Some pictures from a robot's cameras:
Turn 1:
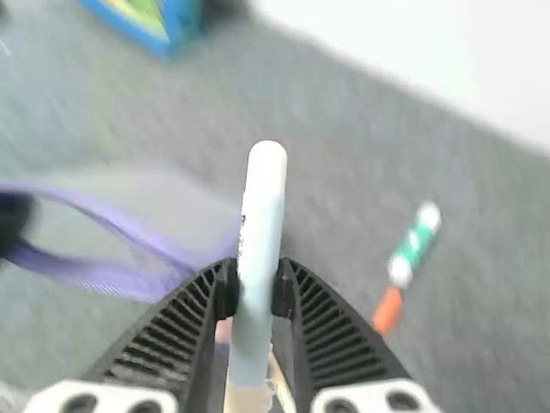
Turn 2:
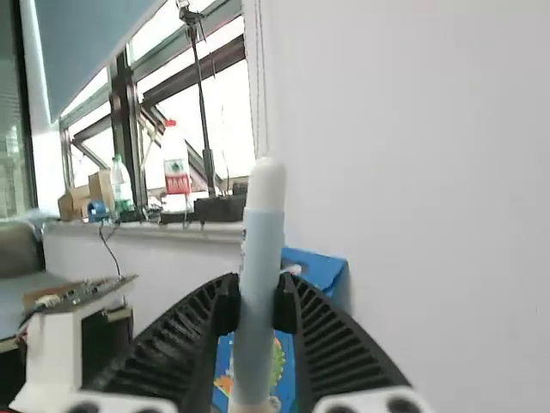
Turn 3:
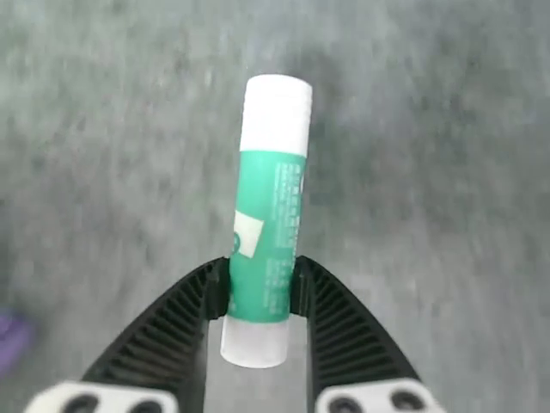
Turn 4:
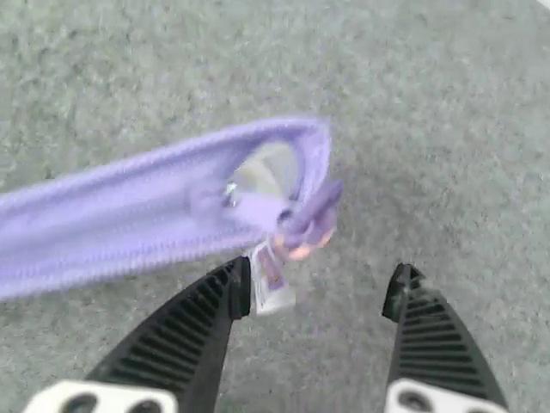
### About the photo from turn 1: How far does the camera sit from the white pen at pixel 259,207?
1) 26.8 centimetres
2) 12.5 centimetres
2

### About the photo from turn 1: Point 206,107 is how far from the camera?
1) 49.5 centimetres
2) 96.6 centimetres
1

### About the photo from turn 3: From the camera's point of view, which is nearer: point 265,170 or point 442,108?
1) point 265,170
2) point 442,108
1

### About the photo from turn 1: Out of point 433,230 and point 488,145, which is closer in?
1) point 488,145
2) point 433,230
2

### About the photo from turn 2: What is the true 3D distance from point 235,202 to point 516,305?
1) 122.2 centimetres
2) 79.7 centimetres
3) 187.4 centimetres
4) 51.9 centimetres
4

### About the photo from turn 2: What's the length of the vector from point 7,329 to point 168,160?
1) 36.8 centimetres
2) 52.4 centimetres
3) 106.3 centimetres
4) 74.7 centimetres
4

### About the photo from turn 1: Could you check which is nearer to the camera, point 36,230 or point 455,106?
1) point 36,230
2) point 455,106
1

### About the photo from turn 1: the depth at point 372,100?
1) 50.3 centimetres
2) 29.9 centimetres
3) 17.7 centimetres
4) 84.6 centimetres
1

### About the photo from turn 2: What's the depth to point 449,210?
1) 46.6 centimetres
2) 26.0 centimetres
1

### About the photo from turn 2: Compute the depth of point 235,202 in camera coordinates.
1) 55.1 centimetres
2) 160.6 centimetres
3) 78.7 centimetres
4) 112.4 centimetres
3

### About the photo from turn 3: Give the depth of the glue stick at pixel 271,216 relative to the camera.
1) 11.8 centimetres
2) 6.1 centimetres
1

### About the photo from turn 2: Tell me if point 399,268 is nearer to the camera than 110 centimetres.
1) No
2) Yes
2

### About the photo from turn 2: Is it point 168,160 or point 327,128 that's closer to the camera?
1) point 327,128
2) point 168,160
1

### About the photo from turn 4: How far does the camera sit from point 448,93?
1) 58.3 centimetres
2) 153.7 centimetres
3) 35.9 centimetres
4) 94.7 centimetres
3

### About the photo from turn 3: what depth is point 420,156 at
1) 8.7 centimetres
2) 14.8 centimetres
2

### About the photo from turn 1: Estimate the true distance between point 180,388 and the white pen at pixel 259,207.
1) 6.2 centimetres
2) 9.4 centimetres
1

